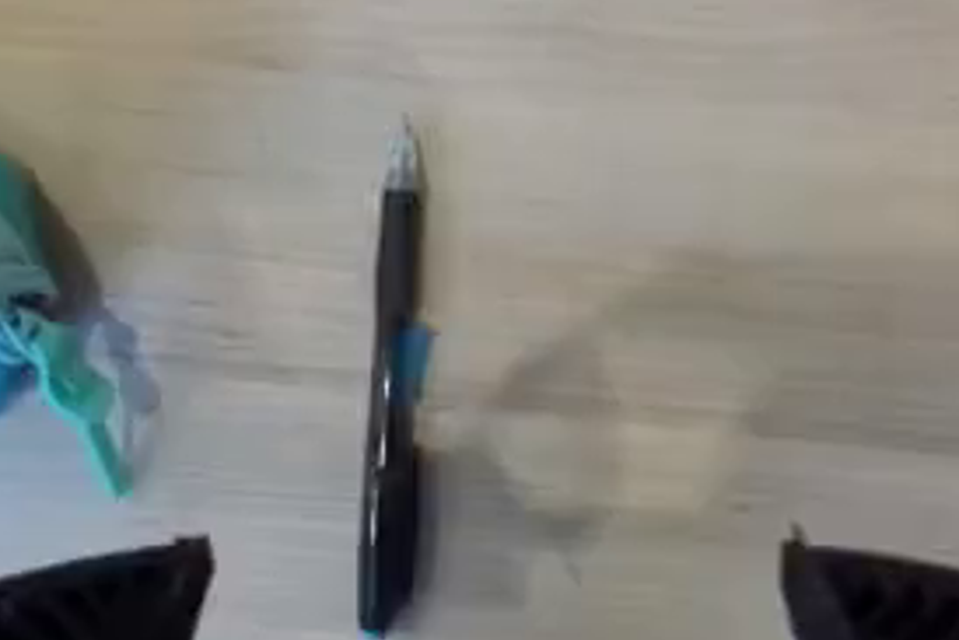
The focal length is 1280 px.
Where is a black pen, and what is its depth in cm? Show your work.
Pixel: (393, 459)
Edge pixels: (386, 631), (396, 142)
Apparent size = √((396 − 386)² + (631 − 142)²) = 489 px
True size ≈ 14.2 cm
Depth = focal length × true size / apparent size = 1280 × 14.2 / 489 = 37.2 cm
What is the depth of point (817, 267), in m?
0.361
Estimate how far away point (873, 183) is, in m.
0.359
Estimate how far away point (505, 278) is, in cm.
36.9
